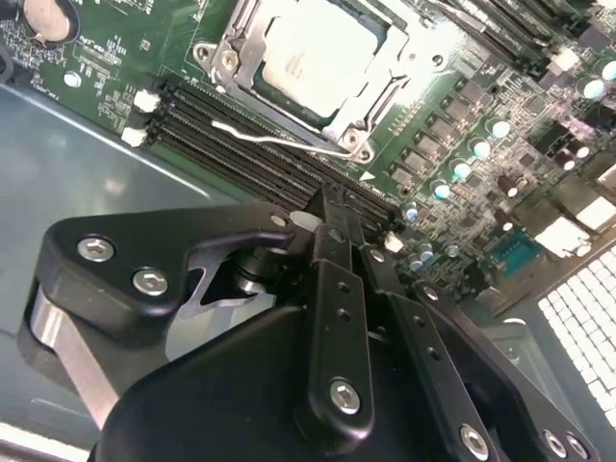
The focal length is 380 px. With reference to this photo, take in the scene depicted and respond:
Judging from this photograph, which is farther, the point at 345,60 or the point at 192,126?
the point at 192,126

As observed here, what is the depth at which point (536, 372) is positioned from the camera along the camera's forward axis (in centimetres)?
17.6

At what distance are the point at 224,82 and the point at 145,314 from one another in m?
0.147

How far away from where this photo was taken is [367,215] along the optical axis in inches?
8.65

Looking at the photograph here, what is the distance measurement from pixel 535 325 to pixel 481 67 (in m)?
0.133

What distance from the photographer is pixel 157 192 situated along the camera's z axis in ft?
0.663

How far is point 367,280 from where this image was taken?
0.110m

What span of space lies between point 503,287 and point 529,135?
8.8 cm

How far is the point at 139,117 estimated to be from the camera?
0.181 m

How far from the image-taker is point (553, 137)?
7.31 inches

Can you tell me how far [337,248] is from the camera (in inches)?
4.46

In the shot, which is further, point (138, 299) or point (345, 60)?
point (345, 60)

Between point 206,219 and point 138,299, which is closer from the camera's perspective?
point 138,299

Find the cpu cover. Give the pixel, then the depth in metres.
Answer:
[231, 53], 0.173 metres

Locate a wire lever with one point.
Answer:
[279,141]

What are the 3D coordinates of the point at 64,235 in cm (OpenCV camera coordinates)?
(-4.4, 0.1, 6.9)

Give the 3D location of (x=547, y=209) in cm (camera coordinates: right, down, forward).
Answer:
(12.4, -1.0, 19.5)

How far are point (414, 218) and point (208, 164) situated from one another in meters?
0.118

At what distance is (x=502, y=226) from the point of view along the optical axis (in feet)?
0.685
